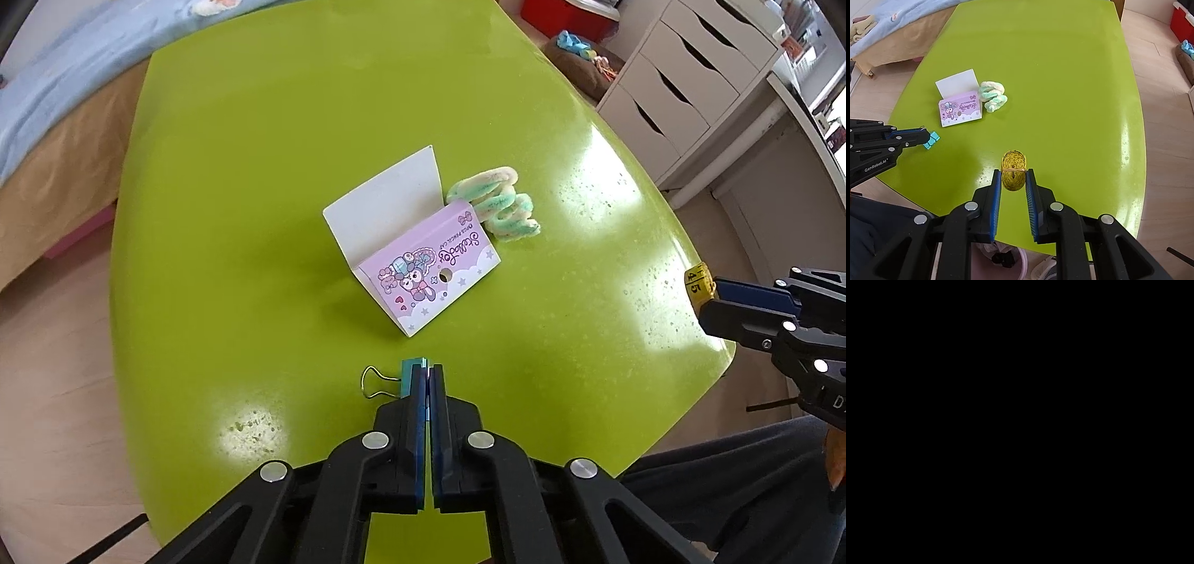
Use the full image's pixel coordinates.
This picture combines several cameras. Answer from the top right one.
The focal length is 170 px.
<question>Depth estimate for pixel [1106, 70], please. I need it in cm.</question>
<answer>22.5 cm.</answer>
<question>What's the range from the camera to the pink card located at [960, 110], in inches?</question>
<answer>8.5 in.</answer>
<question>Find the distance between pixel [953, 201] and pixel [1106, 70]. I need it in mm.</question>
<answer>289 mm.</answer>
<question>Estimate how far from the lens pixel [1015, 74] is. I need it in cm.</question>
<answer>24.1 cm.</answer>
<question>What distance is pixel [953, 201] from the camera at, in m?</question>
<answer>0.185 m.</answer>
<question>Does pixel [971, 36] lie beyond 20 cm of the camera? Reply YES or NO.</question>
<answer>YES.</answer>
